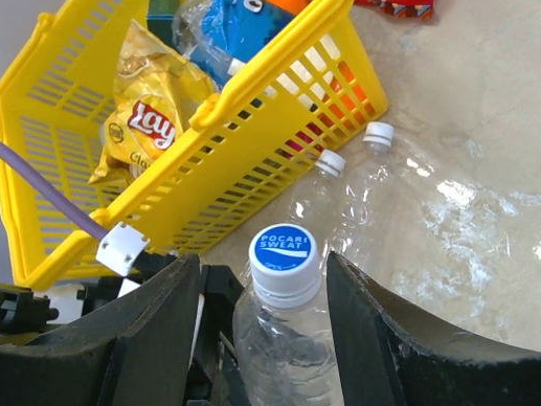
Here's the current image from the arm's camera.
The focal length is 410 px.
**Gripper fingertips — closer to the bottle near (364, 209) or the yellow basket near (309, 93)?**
yellow basket

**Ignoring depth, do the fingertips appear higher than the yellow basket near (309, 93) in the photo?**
no

